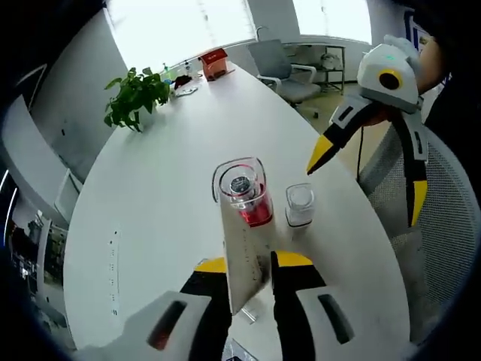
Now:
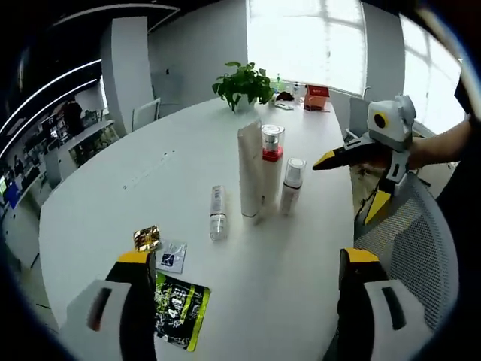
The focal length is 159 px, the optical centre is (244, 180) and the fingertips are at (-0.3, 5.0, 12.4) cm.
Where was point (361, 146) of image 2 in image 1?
[357, 114]
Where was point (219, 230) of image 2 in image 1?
[251, 317]
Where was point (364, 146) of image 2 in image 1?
[360, 112]
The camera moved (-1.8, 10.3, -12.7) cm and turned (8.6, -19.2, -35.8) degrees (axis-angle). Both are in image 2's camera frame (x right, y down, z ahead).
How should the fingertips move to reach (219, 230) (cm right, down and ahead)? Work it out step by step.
Match in image 1: (251, 317)
Lens distortion: too large to triangulate
Depth by eye ≈ 26.1 cm
Right of the camera ≈ -4.3 cm
Down from the camera ≈ 8.6 cm
Offset = (right, down, depth) - fingertips = (-4.3, 8.6, 26.1) - (-0.3, 5.0, 12.4) = (-4.0, 3.6, 13.7) cm
Between the fingers? no
